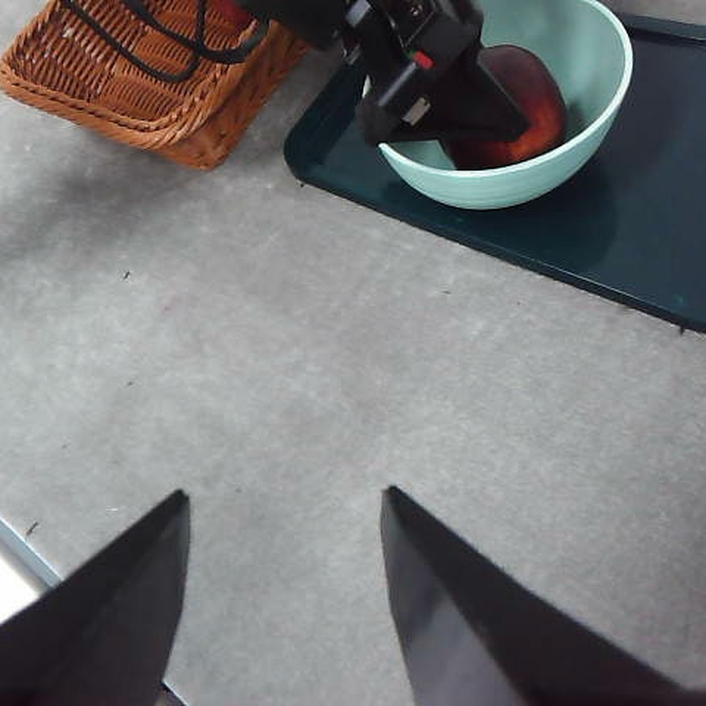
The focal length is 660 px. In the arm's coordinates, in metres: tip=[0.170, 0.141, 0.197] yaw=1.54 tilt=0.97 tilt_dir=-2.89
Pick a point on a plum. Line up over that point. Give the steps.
Plum: at (521, 81)
Spot straight below the gripper: (445, 643)
Error right in the picture ≈ 0.071 m
Error up in the picture ≈ 0.220 m
Picture right, in the arm's axes = (cos(yaw), sin(yaw)) = (cos(1.54), sin(1.54)) = (0.031, 1.000)
Picture up, in the arm's axes = (-sin(yaw), cos(yaw)) = (-1.000, 0.031)
Move = error right * picture right + error up * picture up = 0.071 * (0.031, 1.000) + 0.220 * (-1.000, 0.031) = (-0.218, 0.078) m
Goal = tip + move = (0.170, 0.141) + (-0.218, 0.078) = (-0.048, 0.219) m
Distance to move = sqrt((-0.218)^2 + 0.078^2) = 0.232 m
Lined up before the move (within 0.02 m)? 0.232 >= 0.02, so no
